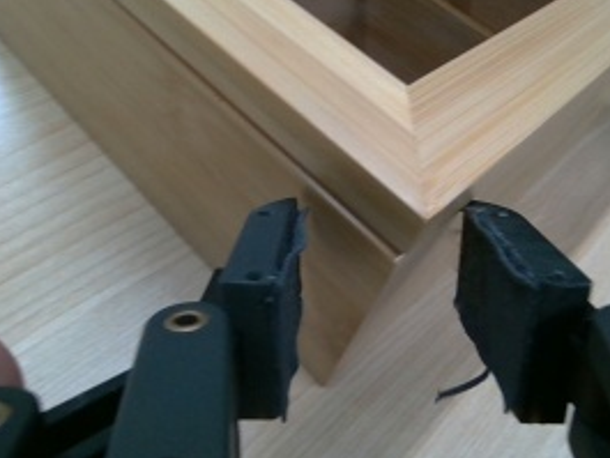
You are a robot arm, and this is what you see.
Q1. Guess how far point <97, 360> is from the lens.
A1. 147mm

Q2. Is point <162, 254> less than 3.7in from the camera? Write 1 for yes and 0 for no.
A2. 0

